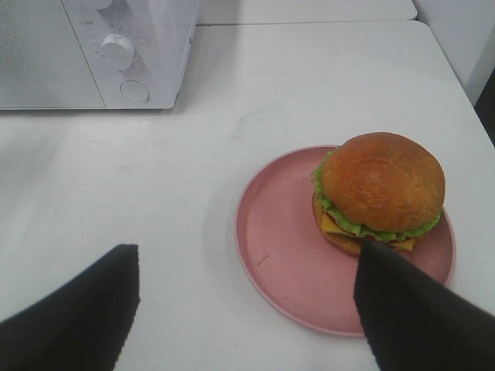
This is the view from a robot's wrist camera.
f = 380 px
300 mm forward along the gripper axis — would that still leave it short of the round burger @ (x=381, y=191)? Answer yes or no. no
On which side, left or right, of the fingers is the round burger @ (x=381, y=191)? Tell me briefly. Easy: right.
From fingertips to the flat pink plate @ (x=287, y=256), what's the distance? Answer in a sentence. The gap is 271 mm.
